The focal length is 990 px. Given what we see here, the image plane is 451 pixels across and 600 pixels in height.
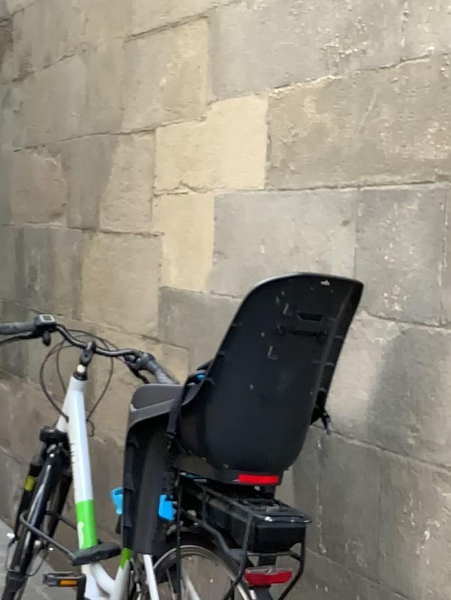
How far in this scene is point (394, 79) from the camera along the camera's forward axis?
7.21 ft

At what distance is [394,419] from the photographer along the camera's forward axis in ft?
7.26

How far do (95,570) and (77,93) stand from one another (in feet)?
6.05

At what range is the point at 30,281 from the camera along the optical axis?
13.9 ft

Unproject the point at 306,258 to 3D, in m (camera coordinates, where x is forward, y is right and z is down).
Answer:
(2.45, 0.20, -0.10)

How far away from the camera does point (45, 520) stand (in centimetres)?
325

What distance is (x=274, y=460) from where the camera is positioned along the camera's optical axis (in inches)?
86.2

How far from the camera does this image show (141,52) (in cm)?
326

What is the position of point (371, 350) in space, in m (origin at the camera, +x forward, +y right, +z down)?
(2.27, 0.33, 0.11)

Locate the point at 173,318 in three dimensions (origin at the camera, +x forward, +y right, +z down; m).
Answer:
(3.08, -0.16, 0.06)

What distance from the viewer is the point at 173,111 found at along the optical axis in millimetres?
3061

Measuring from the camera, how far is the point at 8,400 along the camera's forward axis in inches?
174

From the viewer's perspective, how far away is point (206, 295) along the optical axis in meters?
2.89
